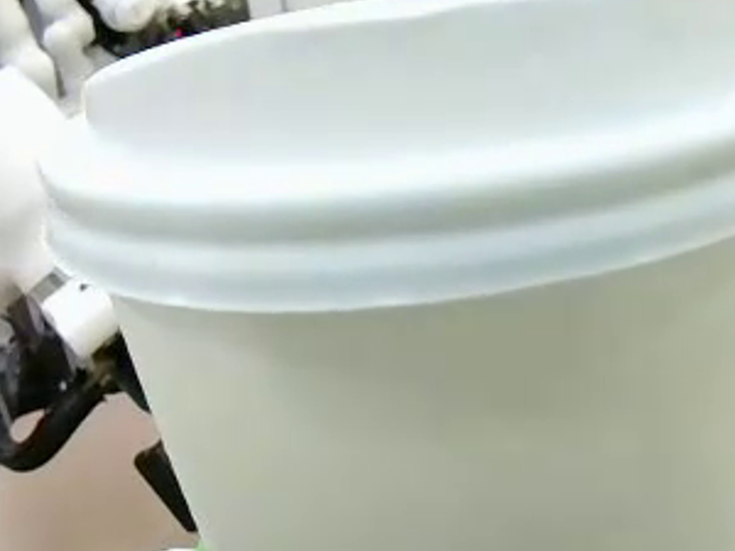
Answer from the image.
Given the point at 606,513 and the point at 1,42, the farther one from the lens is the point at 1,42.
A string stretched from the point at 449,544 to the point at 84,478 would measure 31.6 in.
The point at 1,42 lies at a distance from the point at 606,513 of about 86.8 in.
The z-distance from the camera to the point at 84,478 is 31.8 in.
